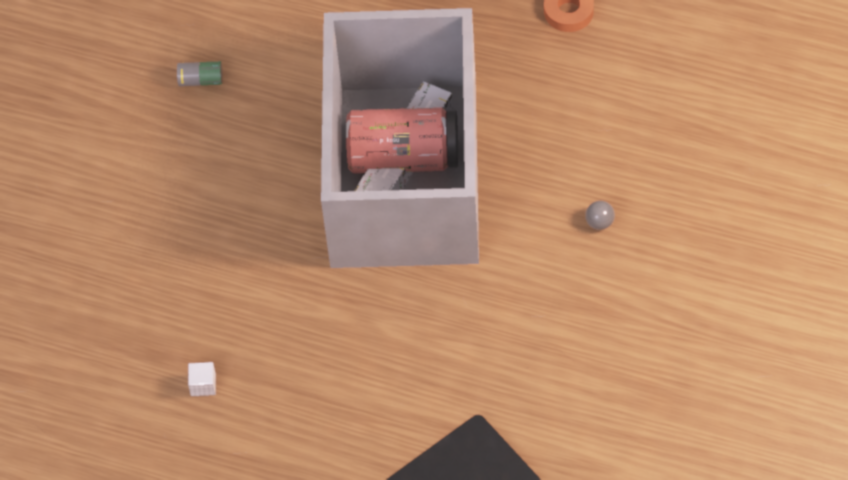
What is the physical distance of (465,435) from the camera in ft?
12.292

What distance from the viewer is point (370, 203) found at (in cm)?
376.2

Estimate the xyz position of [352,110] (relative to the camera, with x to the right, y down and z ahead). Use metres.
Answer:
(-0.097, -0.176, 3.942)

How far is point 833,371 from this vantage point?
149.02 inches

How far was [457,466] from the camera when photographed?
3.724 meters

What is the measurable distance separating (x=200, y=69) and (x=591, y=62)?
0.547 metres

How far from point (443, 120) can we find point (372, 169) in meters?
0.118

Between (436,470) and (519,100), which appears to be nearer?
(436,470)

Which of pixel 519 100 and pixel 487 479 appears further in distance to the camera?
pixel 519 100

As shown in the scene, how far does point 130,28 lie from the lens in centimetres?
412.3

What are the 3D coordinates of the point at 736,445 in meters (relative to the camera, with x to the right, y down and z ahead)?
(0.403, 0.265, 3.735)

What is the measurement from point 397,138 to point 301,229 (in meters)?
0.182

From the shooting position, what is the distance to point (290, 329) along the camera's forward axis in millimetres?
3854

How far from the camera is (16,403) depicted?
381.4 centimetres

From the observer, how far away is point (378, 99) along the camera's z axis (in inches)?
158.93

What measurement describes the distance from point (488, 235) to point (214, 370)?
41.7cm
